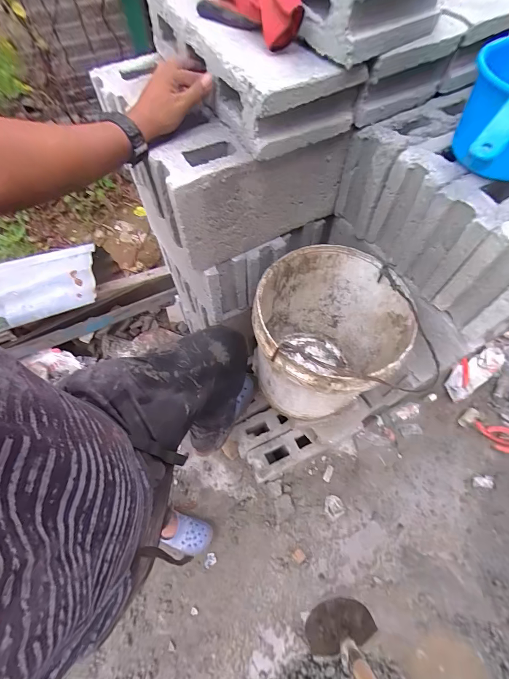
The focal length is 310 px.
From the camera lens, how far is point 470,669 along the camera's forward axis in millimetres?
1032

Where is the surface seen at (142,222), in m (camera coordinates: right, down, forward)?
(-0.564, -0.585, 1.548)

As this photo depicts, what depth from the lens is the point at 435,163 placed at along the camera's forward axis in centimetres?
46.6

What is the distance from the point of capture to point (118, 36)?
121.0 cm

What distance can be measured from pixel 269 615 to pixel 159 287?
1.302m

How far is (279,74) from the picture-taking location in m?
0.400

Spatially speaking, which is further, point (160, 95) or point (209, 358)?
point (209, 358)

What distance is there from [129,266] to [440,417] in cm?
160.6

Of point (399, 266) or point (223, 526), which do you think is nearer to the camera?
point (399, 266)

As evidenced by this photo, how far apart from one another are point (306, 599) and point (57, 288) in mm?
1390

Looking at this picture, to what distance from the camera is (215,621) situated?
3.558 feet

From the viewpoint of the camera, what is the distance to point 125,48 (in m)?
1.253

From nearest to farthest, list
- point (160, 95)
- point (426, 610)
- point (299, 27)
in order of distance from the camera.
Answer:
point (299, 27), point (160, 95), point (426, 610)

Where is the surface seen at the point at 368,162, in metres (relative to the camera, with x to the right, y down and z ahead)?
(0.200, -0.311, 0.541)

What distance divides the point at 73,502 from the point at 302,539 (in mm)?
1177

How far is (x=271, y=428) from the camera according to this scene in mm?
1043

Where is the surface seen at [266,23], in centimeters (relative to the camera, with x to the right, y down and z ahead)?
(1.7, -45.5, 44.4)

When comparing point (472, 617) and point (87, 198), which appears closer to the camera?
point (472, 617)

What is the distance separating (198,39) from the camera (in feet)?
1.436

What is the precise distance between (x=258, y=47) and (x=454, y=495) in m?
1.578

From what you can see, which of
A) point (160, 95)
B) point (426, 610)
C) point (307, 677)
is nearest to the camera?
point (160, 95)

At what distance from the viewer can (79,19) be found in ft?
3.773

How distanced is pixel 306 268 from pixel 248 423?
59.0cm
